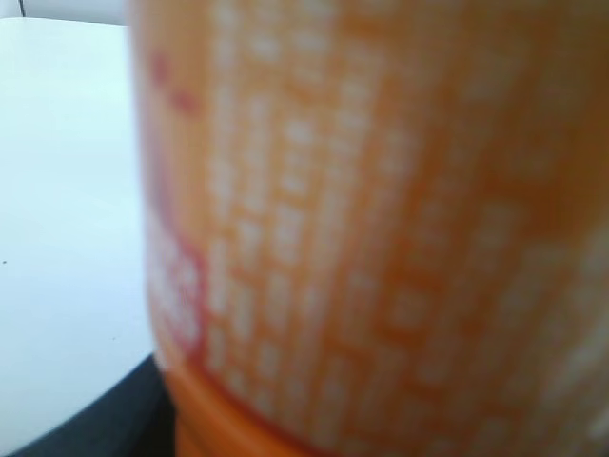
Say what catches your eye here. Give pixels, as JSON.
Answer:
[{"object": "meinianda bottle", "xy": [380, 228]}]

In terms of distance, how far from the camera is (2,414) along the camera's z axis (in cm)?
14.3
